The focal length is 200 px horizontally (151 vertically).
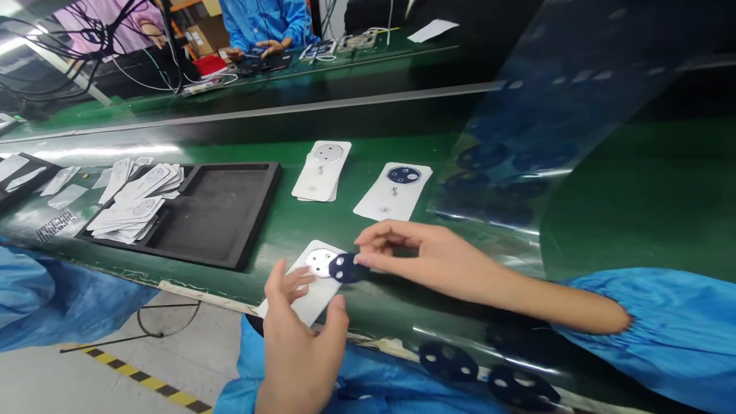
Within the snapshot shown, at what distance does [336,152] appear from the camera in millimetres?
408

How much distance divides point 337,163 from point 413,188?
14.4 cm

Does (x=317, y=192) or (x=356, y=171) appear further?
(x=356, y=171)

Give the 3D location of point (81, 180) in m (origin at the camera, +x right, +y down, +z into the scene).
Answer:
(-0.931, -0.124, 0.361)

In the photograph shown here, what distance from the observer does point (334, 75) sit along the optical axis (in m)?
0.818

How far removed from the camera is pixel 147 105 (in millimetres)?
724

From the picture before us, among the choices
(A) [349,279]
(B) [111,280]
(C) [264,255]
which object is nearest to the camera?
(A) [349,279]

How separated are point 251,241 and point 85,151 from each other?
102.9cm

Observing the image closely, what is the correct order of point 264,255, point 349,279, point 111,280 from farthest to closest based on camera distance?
point 111,280 > point 264,255 > point 349,279

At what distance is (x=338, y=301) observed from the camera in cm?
21.3

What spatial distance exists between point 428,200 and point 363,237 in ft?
0.643

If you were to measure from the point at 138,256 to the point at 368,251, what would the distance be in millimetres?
463

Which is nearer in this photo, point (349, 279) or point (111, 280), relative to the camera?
point (349, 279)

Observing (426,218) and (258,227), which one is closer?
(258,227)

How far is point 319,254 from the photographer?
1.003ft

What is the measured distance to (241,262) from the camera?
270 mm

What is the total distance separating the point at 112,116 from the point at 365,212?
1.766m

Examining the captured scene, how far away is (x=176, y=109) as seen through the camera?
79.2 cm

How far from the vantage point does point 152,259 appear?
0.272m

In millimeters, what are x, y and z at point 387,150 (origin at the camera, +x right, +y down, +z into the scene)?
(43, -184, 559)

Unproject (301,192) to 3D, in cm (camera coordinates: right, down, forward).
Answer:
(-11.9, -3.8, 37.4)

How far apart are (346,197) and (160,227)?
1.330 feet

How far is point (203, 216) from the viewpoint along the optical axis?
1.064 feet
